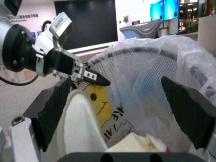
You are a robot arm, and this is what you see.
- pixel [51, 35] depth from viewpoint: 0.21 m
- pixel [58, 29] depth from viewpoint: 0.21 m
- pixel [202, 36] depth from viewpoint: 1.40 m
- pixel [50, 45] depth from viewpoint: 0.21 m
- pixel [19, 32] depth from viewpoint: 0.19 m
